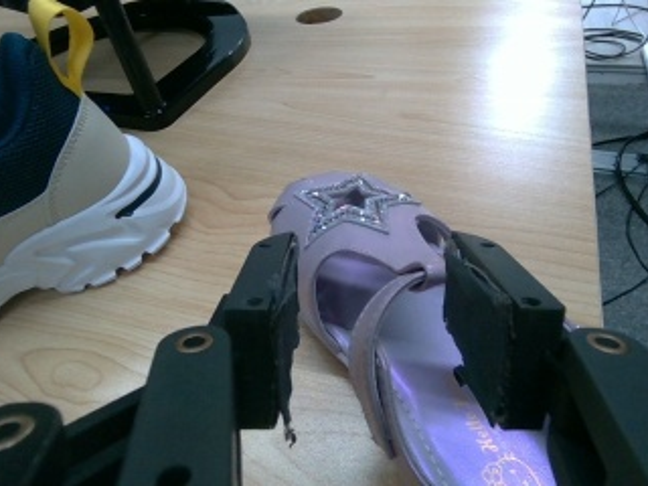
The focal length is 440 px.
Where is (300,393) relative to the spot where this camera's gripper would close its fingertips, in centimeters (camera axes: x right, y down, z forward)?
(-2.1, 5.2, 5.9)

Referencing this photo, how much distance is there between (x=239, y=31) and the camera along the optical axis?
420mm

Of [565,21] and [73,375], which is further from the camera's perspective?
[565,21]

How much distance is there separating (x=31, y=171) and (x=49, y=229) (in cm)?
2.9

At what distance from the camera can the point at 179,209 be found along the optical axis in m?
0.235

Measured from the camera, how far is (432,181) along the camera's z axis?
24.9 cm

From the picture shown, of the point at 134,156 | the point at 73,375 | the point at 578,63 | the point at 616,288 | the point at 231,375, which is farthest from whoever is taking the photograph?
the point at 616,288

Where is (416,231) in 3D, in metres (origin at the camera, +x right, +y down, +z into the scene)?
(0.032, -0.004, 0.151)

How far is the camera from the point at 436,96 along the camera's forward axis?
0.315 m

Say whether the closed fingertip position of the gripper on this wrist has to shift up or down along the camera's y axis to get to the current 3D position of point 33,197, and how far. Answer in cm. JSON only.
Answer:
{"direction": "up", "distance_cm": 2.6}

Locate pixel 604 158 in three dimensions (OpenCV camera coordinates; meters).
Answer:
(0.773, -0.232, 1.185)

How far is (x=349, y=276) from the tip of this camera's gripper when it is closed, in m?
0.042

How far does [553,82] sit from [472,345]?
0.294 m

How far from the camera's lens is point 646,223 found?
101.3 centimetres

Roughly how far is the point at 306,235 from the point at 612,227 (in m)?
1.095

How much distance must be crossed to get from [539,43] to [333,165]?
0.219 m

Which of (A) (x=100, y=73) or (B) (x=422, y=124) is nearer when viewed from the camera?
(B) (x=422, y=124)

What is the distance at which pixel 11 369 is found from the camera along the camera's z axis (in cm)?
19.5

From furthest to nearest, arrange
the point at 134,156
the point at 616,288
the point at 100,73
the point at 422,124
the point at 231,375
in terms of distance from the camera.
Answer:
the point at 616,288 → the point at 100,73 → the point at 422,124 → the point at 134,156 → the point at 231,375

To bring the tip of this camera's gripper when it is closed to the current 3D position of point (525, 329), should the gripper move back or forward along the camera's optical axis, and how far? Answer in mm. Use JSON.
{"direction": "back", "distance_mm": 43}

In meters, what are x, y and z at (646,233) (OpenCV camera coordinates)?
(0.747, -0.021, 0.992)

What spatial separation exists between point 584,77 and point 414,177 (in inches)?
6.41

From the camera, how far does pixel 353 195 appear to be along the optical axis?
0.573 feet

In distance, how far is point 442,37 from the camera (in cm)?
38.3

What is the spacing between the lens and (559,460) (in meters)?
0.064

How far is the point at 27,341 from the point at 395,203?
0.589ft

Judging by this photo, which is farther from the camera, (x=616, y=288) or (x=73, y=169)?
(x=616, y=288)
